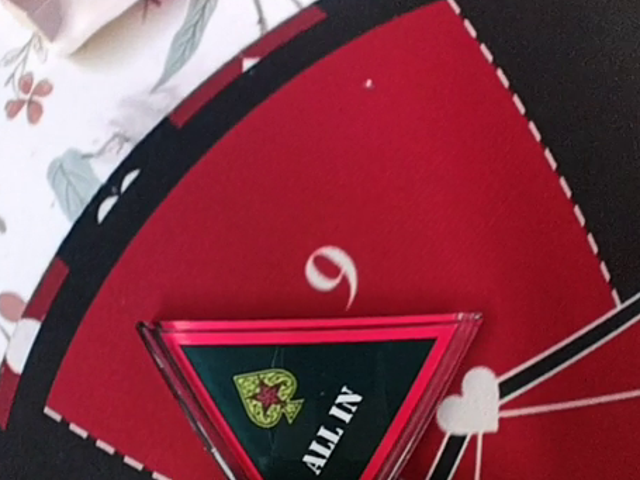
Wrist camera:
Input: So how far away from us is the point at (584,400) in this picture? A rough figure will do.
Output: around 10 centimeters
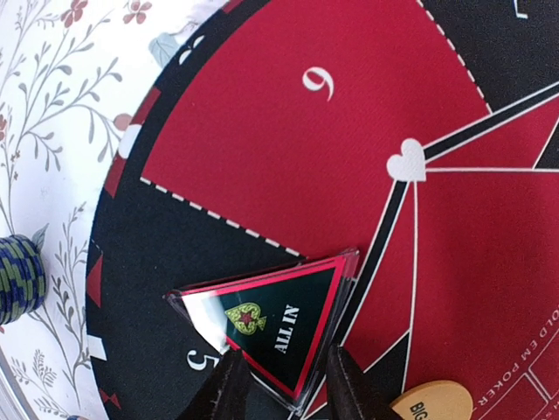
Input: So how far away from us is the point at (252,304) in this picture? A rough figure will do.
Output: around 10 centimeters
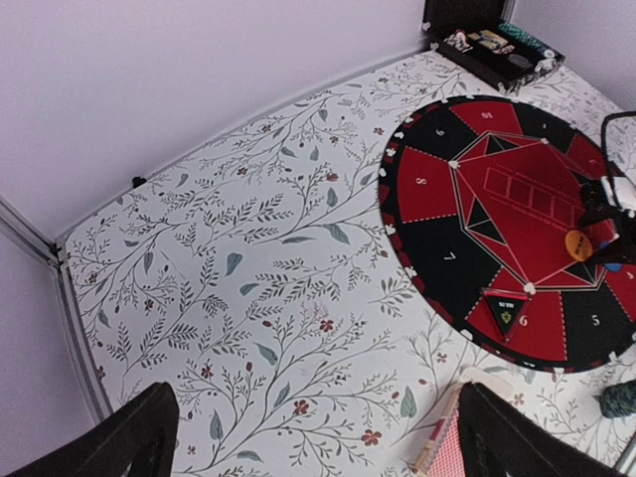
Input: So how far away from us is the point at (301,392) in this picture? A rough figure will do.
Output: around 31 centimeters
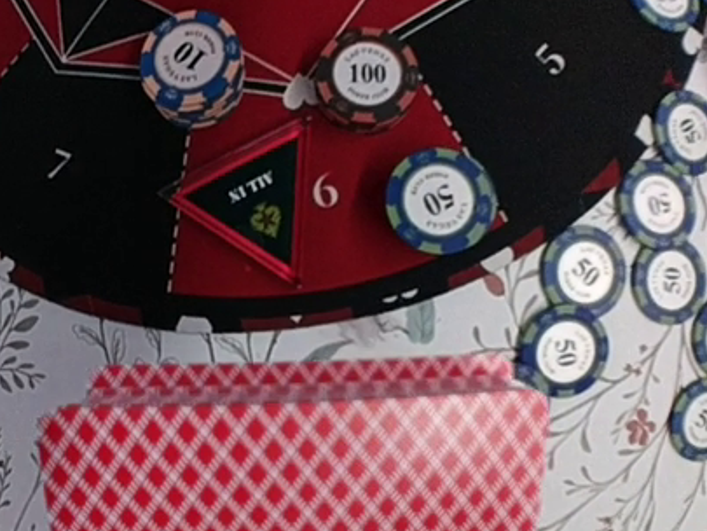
Input: So how far away from us is the point at (236,107) in this picture? A rough figure will do.
Output: around 24 centimeters
